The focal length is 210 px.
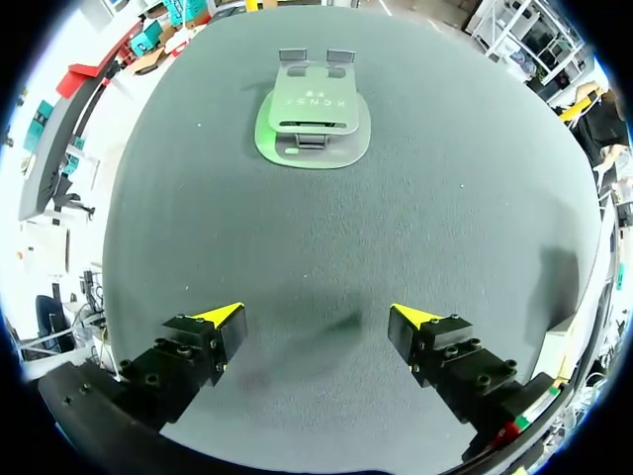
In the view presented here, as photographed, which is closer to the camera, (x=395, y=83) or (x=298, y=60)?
(x=298, y=60)

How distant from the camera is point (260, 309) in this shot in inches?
4.75

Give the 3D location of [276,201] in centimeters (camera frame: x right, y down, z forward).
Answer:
(-2.6, -2.0, 12.9)

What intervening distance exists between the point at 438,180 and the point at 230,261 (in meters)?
0.156

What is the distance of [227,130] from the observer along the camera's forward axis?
0.135 m

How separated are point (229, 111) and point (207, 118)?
0.068 ft

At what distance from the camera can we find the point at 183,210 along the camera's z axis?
0.127m

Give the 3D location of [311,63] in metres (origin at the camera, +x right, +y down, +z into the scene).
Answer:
(-0.006, -0.132, 0.125)

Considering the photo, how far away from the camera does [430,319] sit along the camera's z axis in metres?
0.073

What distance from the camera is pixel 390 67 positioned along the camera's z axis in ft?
0.482

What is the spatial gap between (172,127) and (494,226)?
29.2cm

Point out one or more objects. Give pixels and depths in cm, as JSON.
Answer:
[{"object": "phone stand", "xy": [314, 119], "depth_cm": 11.7}]

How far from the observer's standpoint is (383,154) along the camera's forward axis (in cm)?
13.4

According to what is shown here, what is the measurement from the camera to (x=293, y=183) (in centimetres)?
13.1

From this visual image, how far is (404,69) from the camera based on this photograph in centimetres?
14.8

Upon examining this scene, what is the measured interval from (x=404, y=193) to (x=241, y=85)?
0.529ft
